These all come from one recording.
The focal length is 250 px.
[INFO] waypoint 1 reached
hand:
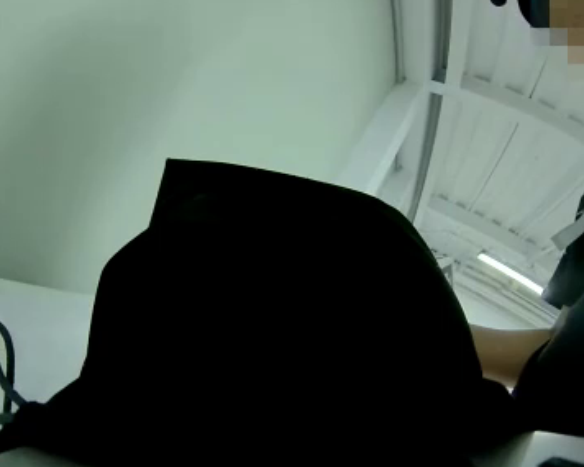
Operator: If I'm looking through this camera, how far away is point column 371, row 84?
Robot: 1.22 meters.
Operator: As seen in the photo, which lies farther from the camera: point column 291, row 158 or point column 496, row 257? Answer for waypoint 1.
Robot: Point column 496, row 257.
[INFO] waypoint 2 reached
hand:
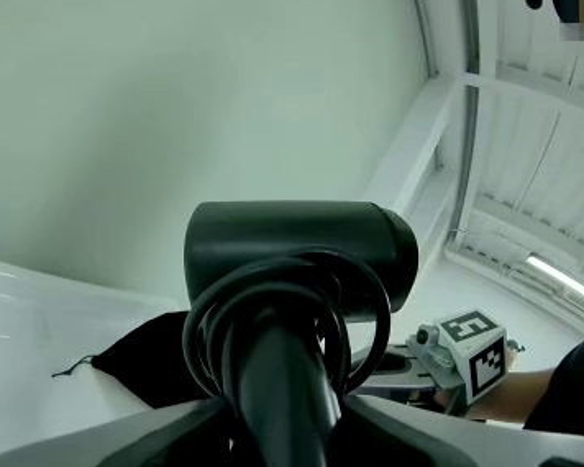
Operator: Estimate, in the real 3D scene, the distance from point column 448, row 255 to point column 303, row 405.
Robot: 4.27 meters.
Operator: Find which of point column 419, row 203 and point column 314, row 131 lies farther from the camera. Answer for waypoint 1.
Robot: Point column 419, row 203.
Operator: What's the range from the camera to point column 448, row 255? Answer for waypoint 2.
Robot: 3.57 meters.
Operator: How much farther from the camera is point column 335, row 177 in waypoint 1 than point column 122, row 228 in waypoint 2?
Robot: 0.84 meters.
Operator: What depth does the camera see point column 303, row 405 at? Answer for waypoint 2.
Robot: 0.08 meters.
